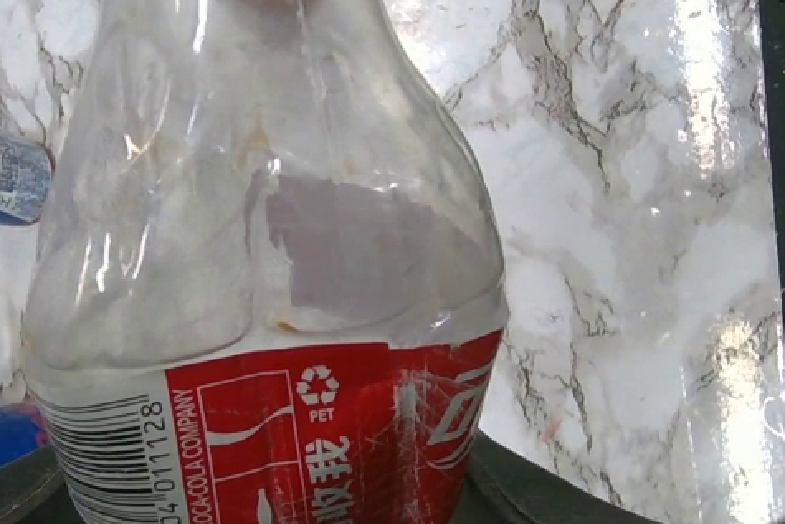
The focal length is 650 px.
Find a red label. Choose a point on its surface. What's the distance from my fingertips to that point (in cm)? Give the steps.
Where the fingertips would meet: pixel (282, 405), depth ≈ 14.9 cm
Red label: pixel (323, 452), depth ≈ 7.5 cm
Forward = object depth − fingertip depth = 7.5 − 14.9 = -7.4 cm
Right of the fingertips ≈ 0.8 cm
Down from the fingertips ≈ -0.4 cm
Total distance = √(forward² + right² + down²) = √((-7.4)² + 0.8² + (-0.4)²) = 7.5 cm
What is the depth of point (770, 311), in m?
0.26
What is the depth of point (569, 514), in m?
0.08
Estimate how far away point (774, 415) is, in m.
0.26
